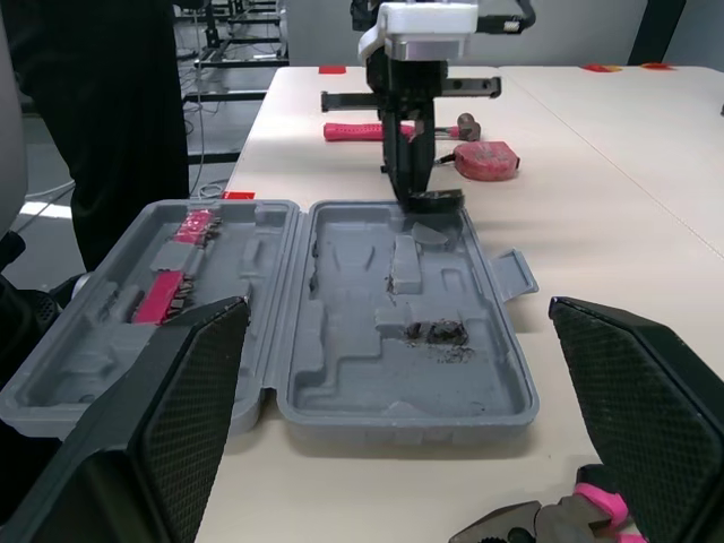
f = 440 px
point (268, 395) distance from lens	8.6 in
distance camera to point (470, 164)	16.6 in
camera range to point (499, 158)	16.6 in
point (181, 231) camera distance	12.7 in
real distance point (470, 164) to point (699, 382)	15.1 in
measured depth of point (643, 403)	2.7 in
